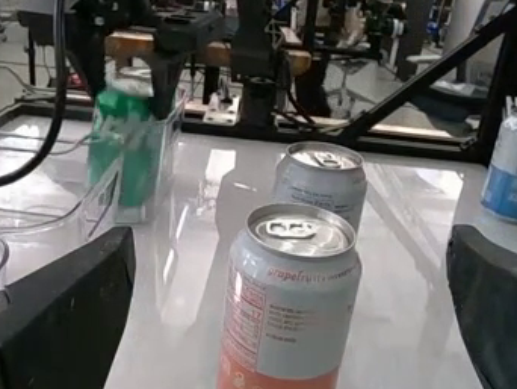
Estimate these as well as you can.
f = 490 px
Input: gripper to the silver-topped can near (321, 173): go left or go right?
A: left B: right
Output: B: right
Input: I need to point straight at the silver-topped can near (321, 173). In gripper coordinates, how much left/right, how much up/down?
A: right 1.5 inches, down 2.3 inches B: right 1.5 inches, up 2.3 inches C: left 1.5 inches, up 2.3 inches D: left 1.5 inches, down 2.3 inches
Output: A: right 1.5 inches, down 2.3 inches
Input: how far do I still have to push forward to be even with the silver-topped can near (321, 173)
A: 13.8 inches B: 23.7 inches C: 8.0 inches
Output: C: 8.0 inches
